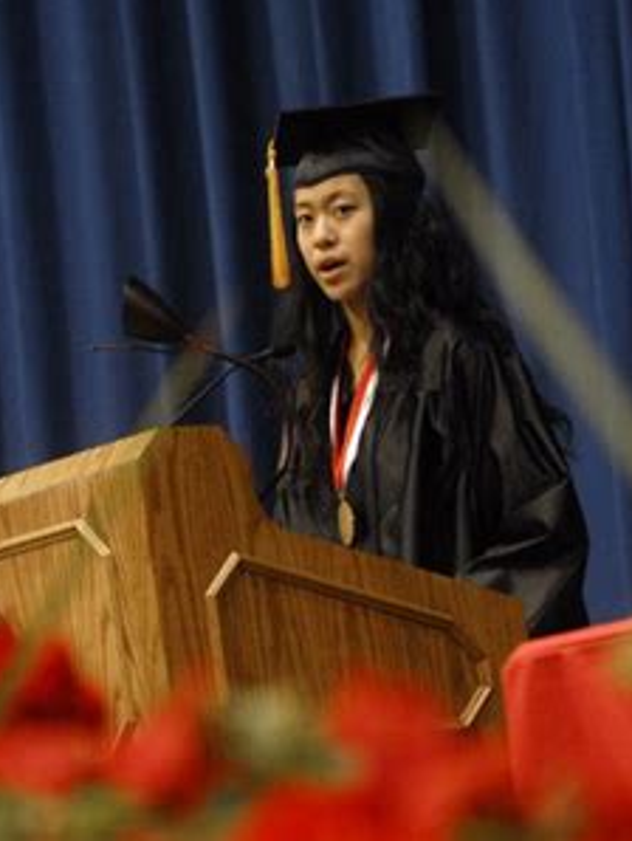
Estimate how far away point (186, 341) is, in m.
12.972
